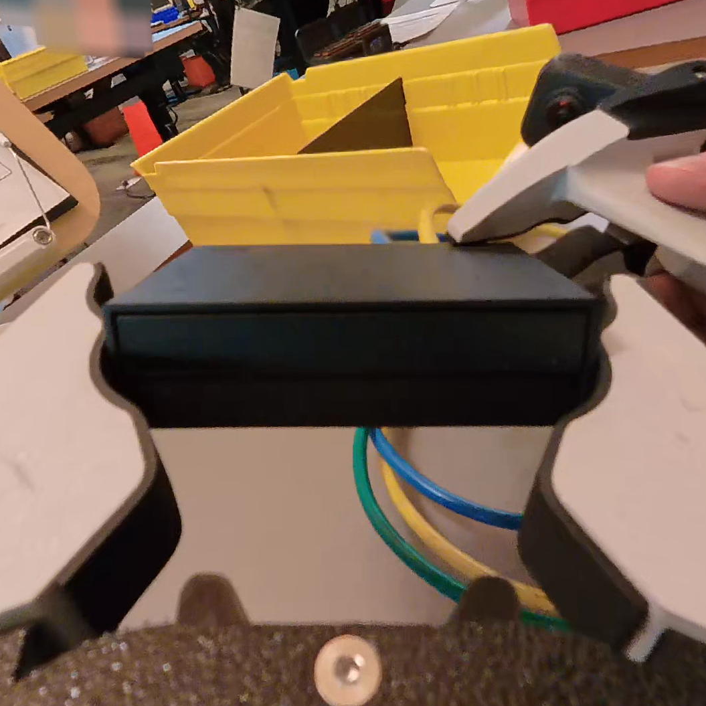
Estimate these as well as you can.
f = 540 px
Q1. As seen in the photo, which lies farther from the camera: the grey table located at (286,508) or the black switch located at (349,314)?
A1. Checking the grey table located at (286,508) against the black switch located at (349,314), the farther from the camera turns out to be the grey table.

Q2. is the yellow bin located at (335,189) further away than 30 inches from cam
(yes/no)
A2. no

Q3. Which is farther from the spot the photo was taken from, the spot at pixel (351,207) or the spot at pixel (648,308)?
A3. Checking the spot at pixel (351,207) against the spot at pixel (648,308), the farther from the camera turns out to be the spot at pixel (351,207).

